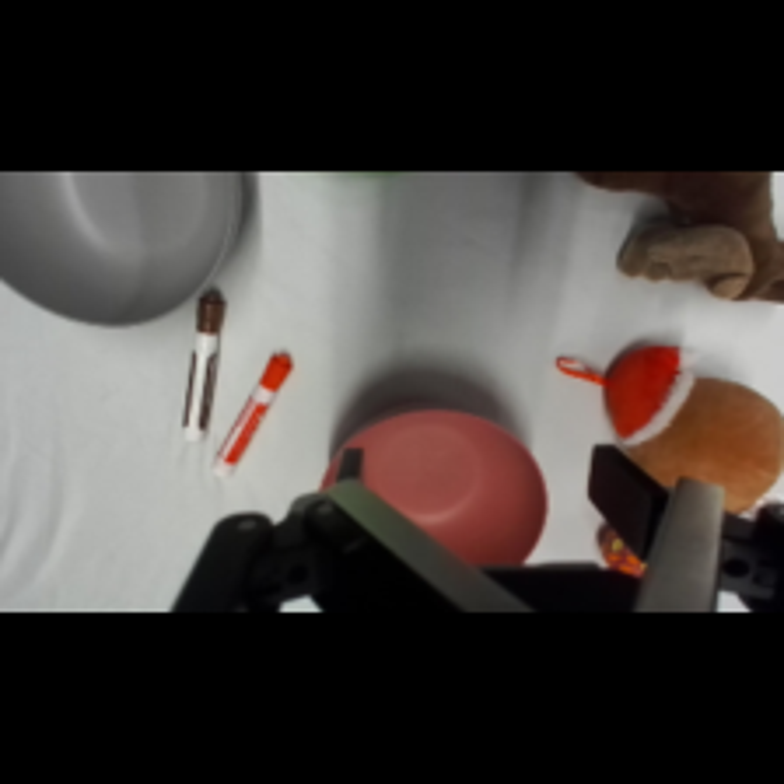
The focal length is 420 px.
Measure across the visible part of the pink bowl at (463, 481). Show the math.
Actual span ≈ 15.4 cm
Edge pixels: (386, 421), (538, 538)
Apparent span = sqrt((538 - 386)^2 + (538 - 421)^2) = 192 px
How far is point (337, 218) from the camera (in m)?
0.305
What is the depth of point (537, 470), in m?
0.312
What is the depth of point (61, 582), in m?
0.429
